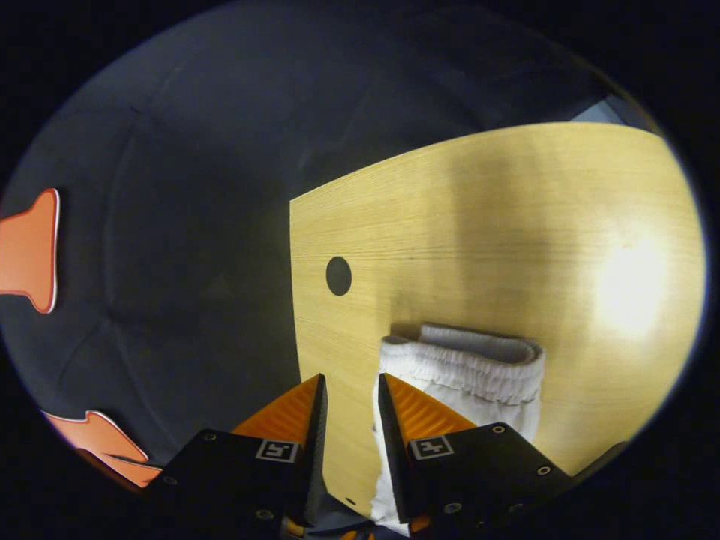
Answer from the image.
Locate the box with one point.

I can't find the box in this picture.

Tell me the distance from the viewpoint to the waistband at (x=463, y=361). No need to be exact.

It's 17 cm away.

